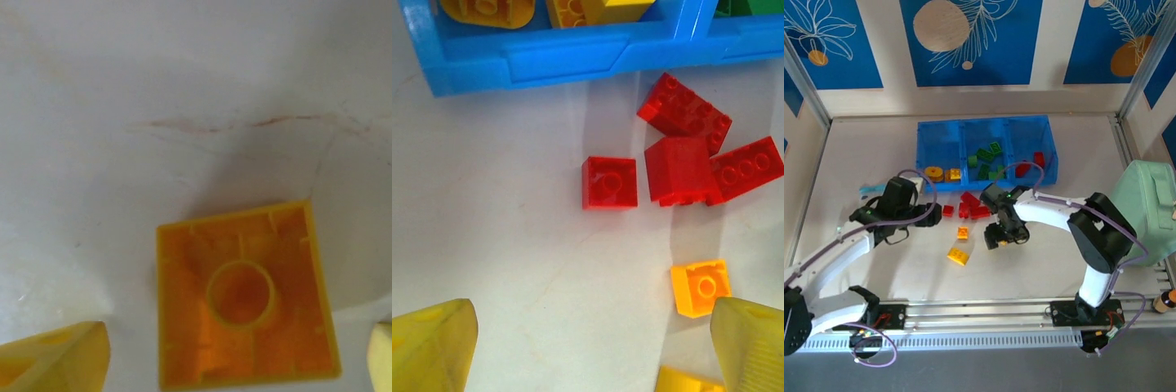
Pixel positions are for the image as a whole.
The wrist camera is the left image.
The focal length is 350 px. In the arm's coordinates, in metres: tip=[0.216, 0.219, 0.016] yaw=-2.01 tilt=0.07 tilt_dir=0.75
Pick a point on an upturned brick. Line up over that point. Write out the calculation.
Upturned brick: at (242, 299)
Going straight down, the gripper lands at: (240, 335)
Error right in the picture ≈ 0.001 m
Error up in the picture ≈ 0.021 m
Picture right, in the arm's axes = (cos(yaw), sin(yaw)) = (cos(-2.01), sin(-2.01)) = (-0.425, -0.905)
Picture up, in the arm's axes = (-sin(yaw), cos(yaw)) = (0.905, -0.425)
Move = error right × picture right + error up × picture up = 0.001 × (-0.425, -0.905) + 0.021 × (0.905, -0.425) = (0.019, -0.010) m
Goal = tip + move = (0.216, 0.219) + (0.019, -0.010) = (0.235, 0.209) m
Length of the move = √(0.019² + (-0.010)²) = 0.021 m
Lined up before the move (within 0.02 m)? 0.021 ≥ 0.02, so no
